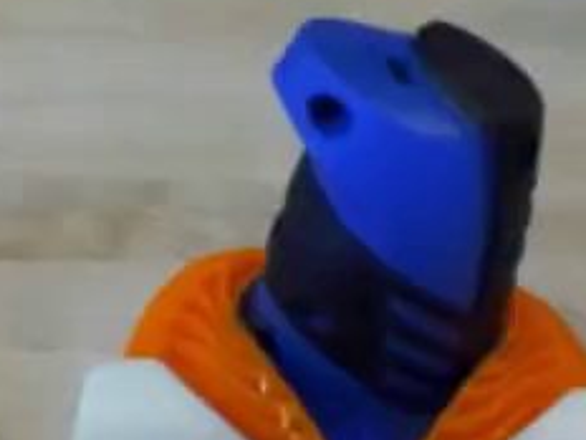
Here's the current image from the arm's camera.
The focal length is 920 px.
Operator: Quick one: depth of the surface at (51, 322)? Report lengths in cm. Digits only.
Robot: 46.3
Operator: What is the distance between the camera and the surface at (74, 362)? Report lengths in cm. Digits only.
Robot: 45.2
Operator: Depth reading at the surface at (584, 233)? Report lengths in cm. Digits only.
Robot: 44.9
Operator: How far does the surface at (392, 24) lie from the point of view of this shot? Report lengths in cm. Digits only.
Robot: 51.5
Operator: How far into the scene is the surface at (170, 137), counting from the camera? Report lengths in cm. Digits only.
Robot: 50.0
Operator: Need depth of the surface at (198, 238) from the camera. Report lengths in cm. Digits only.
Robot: 47.3
